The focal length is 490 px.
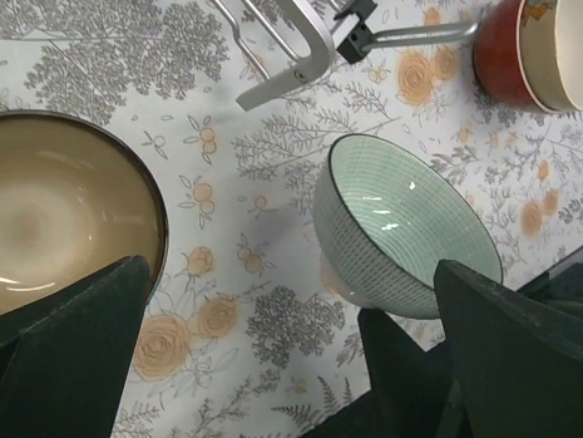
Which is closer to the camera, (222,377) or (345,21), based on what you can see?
(345,21)

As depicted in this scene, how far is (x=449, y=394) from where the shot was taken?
28.6 cm

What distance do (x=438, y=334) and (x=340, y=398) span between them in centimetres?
11.9

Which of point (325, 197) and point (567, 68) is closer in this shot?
point (325, 197)

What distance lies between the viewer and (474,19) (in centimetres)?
44.6

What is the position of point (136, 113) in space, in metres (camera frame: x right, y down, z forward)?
(-0.091, -0.062, 0.286)

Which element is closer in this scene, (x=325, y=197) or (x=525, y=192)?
(x=325, y=197)

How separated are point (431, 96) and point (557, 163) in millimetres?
214

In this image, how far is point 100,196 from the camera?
0.826 feet

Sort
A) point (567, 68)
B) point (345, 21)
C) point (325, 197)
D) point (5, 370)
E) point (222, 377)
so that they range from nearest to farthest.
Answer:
point (5, 370) → point (325, 197) → point (345, 21) → point (222, 377) → point (567, 68)

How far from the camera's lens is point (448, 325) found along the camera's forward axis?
0.457 ft

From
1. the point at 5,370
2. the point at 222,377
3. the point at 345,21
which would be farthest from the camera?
the point at 222,377

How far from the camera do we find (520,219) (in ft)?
1.66

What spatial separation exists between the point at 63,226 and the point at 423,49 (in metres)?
0.31

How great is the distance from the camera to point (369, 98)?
0.38 metres

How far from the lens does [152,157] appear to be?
0.964 feet

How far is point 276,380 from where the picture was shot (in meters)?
0.35

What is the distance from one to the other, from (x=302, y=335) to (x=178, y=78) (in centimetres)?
19.9

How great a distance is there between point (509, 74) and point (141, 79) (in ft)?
0.96

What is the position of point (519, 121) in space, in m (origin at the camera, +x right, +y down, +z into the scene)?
(0.233, -0.100, 0.495)

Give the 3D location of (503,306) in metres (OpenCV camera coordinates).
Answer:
(0.044, 0.018, 0.102)

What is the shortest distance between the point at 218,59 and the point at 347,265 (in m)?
0.17

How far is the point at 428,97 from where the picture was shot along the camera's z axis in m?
0.42
